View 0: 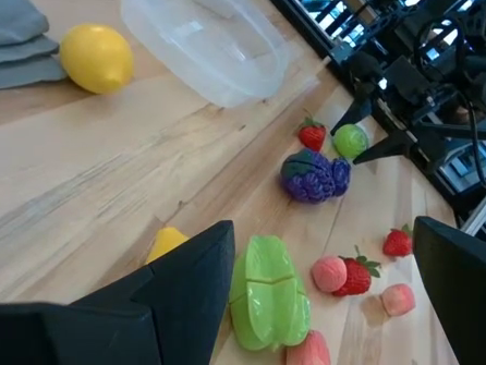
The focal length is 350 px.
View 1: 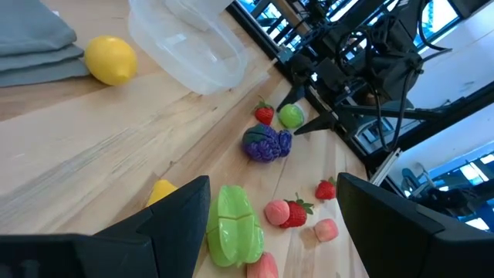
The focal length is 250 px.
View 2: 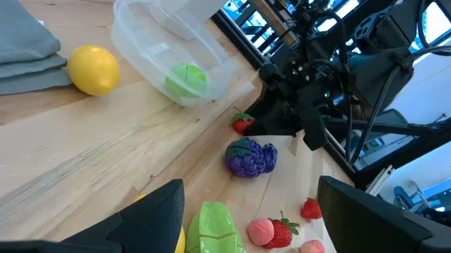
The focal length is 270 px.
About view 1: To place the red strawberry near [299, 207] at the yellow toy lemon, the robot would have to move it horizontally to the left in the image.
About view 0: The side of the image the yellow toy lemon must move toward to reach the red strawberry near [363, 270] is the right.
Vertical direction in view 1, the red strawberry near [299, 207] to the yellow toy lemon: up.
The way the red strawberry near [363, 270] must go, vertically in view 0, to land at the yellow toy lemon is up.
